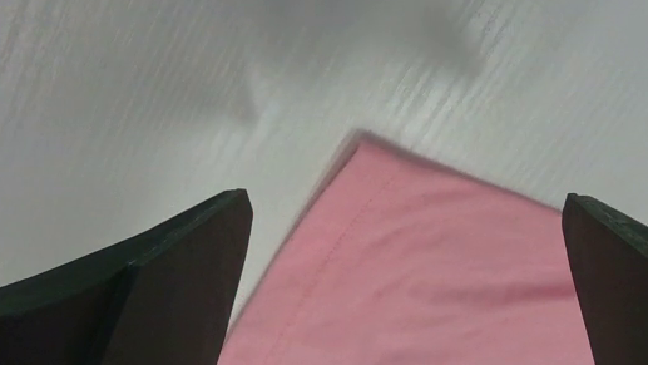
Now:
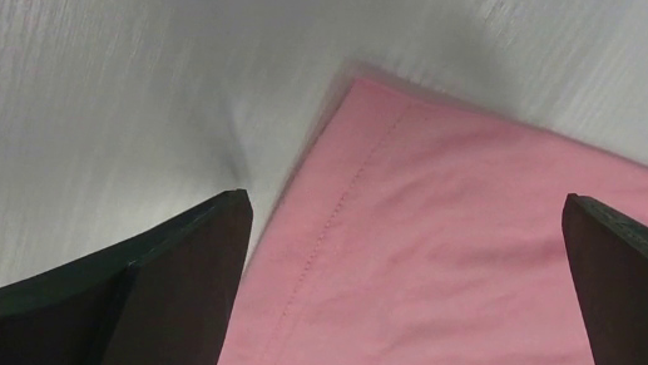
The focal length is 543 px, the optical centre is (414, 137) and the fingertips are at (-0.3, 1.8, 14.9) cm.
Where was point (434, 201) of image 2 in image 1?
[417, 245]
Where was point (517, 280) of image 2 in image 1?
[483, 318]
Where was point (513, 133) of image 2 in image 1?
[490, 194]
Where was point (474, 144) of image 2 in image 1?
[456, 201]
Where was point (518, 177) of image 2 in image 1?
[490, 230]
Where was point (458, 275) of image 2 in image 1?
[432, 310]
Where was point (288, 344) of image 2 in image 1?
[282, 361]
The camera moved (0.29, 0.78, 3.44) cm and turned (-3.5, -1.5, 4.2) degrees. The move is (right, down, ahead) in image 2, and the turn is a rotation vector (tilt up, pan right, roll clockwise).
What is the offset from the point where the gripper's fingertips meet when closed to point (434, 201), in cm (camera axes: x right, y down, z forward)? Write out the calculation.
In image 1: (417, 245)
Lens distortion: small
With the camera's turn undone = (417, 245) rotated by (3.5, 1.5, -4.2) degrees = (438, 210)
Parallax in y = 210 - 201 = 9 px, too small to triangulate
Depth by eye: about 17.6 cm
Right of the camera = (x - centre x) * depth / focal length = (434 - 414) * 17.6 / 543 = 0.6 cm
Down from the camera = (y - centre y) * depth / focal length = (201 - 137) * 17.6 / 543 = 2.1 cm
From the fingertips = (right, down, depth) - fingertips = (0.6, 2.1, 17.6) - (-0.3, 1.8, 14.9) = (0.9, 0.3, 2.7) cm
Between the fingers? no
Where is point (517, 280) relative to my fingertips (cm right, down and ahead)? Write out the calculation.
In image 1: (483, 318)
Lens distortion: small
With the camera's turn undone = (483, 318) rotated by (3.5, 1.5, -4.2) degrees = (508, 277)
Parallax in x = 508 - 517 = -9 px, too small to triangulate
Depth by eye: about 20.9 cm
Right of the camera = (x - centre x) * depth / focal length = (517 - 414) * 20.9 / 543 = 4.0 cm
Down from the camera = (y - centre y) * depth / focal length = (280 - 137) * 20.9 / 543 = 5.5 cm
From the fingertips = (right, down, depth) - fingertips = (4.0, 5.5, 20.9) - (-0.3, 1.8, 14.9) = (4.3, 3.7, 6.0) cm
Between the fingers? no
